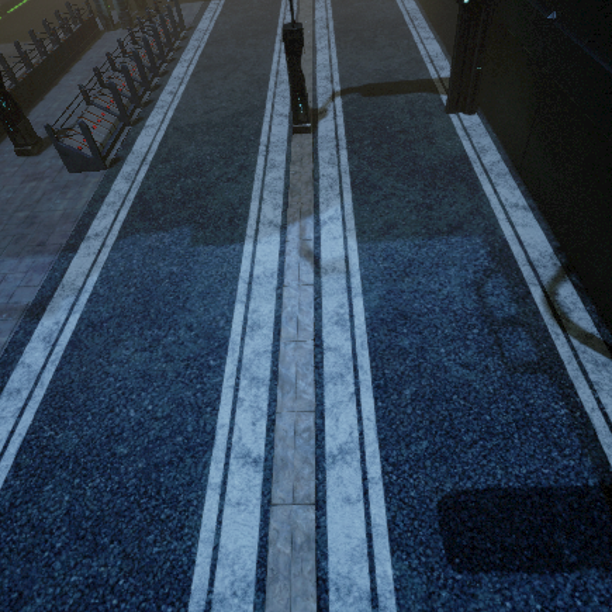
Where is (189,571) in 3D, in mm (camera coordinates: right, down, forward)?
(-1329, 3022, 5240)

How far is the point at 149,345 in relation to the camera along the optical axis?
7512 mm

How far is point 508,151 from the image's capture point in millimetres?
10189

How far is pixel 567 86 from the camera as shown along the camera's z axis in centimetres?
709

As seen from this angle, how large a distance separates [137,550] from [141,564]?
17cm

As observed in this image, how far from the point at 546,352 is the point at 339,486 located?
3.67 meters

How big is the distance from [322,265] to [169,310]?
2892 mm

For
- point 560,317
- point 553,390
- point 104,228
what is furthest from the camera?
point 104,228

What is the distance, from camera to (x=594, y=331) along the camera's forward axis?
6856 mm

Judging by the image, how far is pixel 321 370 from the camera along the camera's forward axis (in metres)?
6.89

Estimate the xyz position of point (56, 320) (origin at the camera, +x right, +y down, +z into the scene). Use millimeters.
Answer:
(-4439, 237, 8106)

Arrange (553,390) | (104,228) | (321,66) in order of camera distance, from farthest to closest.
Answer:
(321,66) → (104,228) → (553,390)

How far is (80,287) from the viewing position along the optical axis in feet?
28.3

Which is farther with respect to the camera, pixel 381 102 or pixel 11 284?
pixel 381 102

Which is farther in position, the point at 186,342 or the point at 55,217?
the point at 55,217

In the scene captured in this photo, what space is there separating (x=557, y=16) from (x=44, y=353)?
10.4 metres

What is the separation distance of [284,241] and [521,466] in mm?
5644

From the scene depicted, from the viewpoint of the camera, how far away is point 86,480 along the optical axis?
6079 millimetres

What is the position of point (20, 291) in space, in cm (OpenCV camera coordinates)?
(-547, -28, 870)

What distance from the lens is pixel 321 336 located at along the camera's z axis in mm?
7326

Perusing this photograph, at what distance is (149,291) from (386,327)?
172 inches

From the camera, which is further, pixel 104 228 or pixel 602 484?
pixel 104 228

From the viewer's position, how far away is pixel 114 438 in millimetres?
6450
